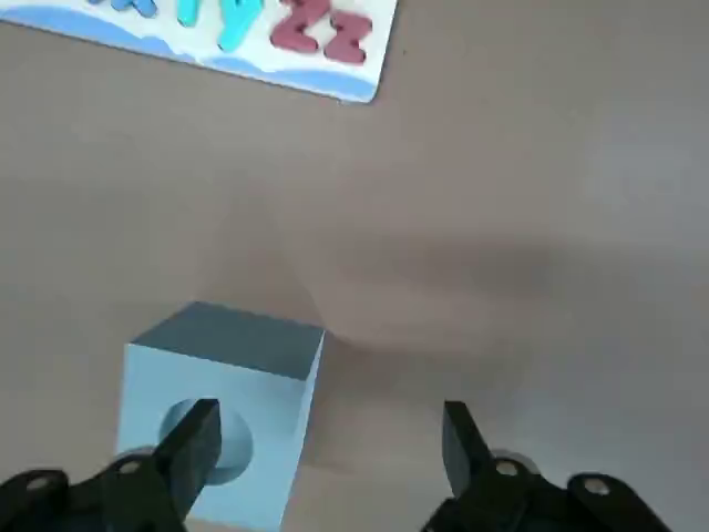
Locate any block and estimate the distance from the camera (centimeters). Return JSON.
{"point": [271, 432], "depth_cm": 21.5}
